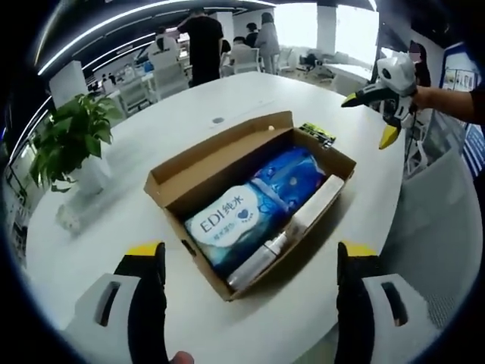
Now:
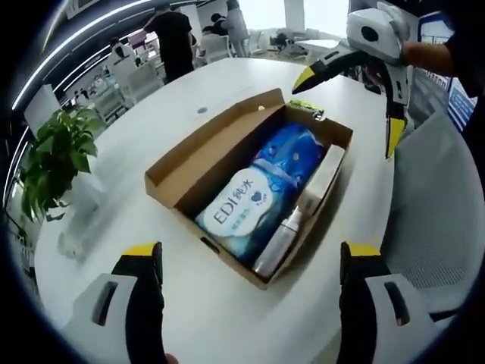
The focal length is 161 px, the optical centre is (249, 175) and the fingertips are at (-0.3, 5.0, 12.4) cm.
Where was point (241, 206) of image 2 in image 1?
[227, 220]
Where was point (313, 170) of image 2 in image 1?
[309, 197]
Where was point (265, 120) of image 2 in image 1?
[270, 140]
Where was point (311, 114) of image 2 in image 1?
[320, 141]
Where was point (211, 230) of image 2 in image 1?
[195, 235]
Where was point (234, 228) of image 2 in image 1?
[216, 239]
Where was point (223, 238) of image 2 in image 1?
[204, 245]
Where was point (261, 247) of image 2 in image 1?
[238, 262]
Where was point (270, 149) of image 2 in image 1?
[270, 170]
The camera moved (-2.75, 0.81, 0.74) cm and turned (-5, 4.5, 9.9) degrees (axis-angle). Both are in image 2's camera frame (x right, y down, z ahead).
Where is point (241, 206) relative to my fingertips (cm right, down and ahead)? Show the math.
Same point in image 1: (227, 220)
Lens distortion: small
Corrected for the turn = (227, 220) rotated by (5, -4.5, -9.9) degrees = (221, 210)
Disparity in x = 221 - 241 = -20 px
Pixels from centre = 221 - 249 = -28 px
Depth = (focal length * move right - pixels from centre * move ahead) / disparity = (161 * (-2.75) - (-28) * 0.74) / (-20) = (-442.75 - (-20.72)) / (-20) = -422.03 / (-20) = 21.1 cm
Right of the camera = (x - centre x) * depth / focal length = (241 - 249) * 21.1 / 161 = -1.0 cm
Down from the camera = (y - centre y) * depth / focal length = (206 - 175) * 21.1 / 161 = 4.1 cm
From the fingertips = (right, down, depth) - fingertips = (-1.0, 4.1, 21.1) - (-0.3, 5.0, 12.4) = (-0.7, -0.9, 8.7) cm
Is that point where the fingertips would close? no
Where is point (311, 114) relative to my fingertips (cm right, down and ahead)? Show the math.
Same point in image 1: (320, 141)
Lens distortion: too large to triangulate
Depth by eye ≈ 28.6 cm
Right of the camera ≈ 12.4 cm
Down from the camera ≈ -12.1 cm
From the fingertips = (right, down, depth) - fingertips = (12.4, -12.1, 28.6) - (-0.3, 5.0, 12.4) = (12.7, -17.1, 16.2) cm
Is that point where the fingertips would close? no
